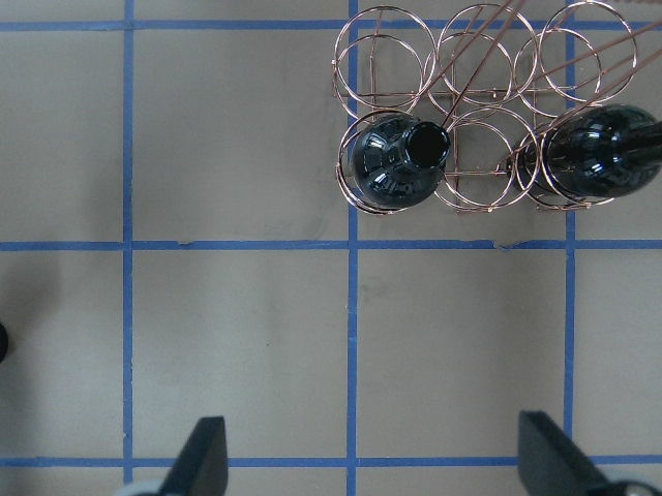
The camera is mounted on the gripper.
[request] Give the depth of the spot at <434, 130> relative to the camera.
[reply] Measured from the camera, the spot at <434, 130> is 26.2 centimeters away.
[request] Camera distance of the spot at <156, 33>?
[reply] The z-distance from the camera to the spot at <156, 33> is 51.0 centimeters.
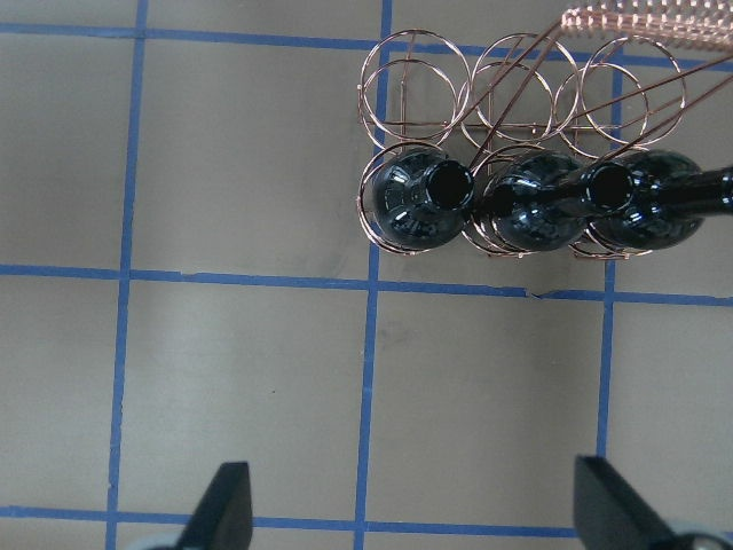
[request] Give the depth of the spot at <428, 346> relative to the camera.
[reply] Measured from the camera, the spot at <428, 346> is 52.3 centimeters away.
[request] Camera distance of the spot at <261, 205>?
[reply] The z-distance from the camera to the spot at <261, 205> is 51.9 centimeters.
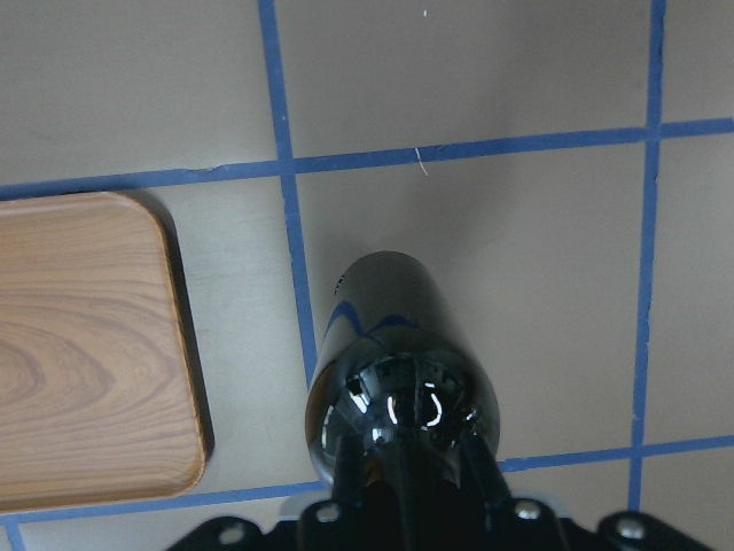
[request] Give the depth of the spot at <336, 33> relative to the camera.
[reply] Measured from the camera, the spot at <336, 33> is 32.3 centimeters away.
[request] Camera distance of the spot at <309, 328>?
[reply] The z-distance from the camera to the spot at <309, 328> is 37.0 centimeters.
